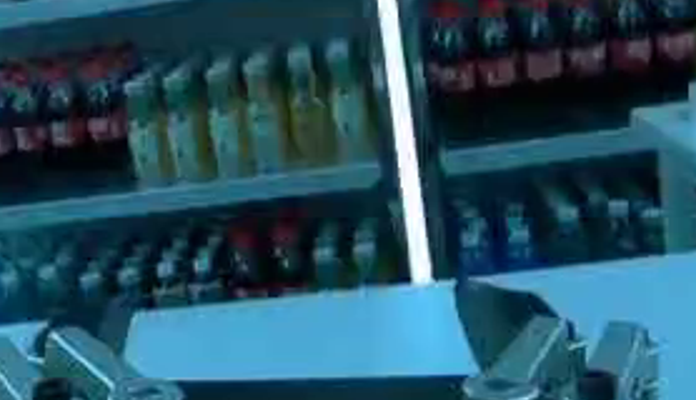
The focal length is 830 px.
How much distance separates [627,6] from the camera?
1.37 m

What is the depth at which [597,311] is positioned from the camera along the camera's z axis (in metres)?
0.59

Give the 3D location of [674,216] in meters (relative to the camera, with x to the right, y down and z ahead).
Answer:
(0.464, 0.021, 1.231)

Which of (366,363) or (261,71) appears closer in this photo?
(366,363)

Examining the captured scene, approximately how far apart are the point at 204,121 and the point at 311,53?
22.4 centimetres

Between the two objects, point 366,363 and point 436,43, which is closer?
point 366,363

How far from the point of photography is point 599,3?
139.4 cm

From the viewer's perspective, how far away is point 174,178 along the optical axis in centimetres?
145.6

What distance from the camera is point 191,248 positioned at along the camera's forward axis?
1591 millimetres

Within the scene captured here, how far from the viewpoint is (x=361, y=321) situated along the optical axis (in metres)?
0.61

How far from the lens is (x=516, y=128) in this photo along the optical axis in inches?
54.87

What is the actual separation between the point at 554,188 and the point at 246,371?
1.10 m

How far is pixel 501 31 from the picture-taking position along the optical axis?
139.2cm

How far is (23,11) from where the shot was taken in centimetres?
140.1

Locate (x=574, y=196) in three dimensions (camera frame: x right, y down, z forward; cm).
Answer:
(39.6, -0.9, 150.6)

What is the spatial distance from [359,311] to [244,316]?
0.300 feet

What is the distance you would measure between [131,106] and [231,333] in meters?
0.90

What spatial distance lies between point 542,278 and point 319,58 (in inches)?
33.89

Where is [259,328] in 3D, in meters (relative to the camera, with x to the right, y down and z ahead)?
(-0.068, 0.095, 0.627)

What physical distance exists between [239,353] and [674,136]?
70.5 cm
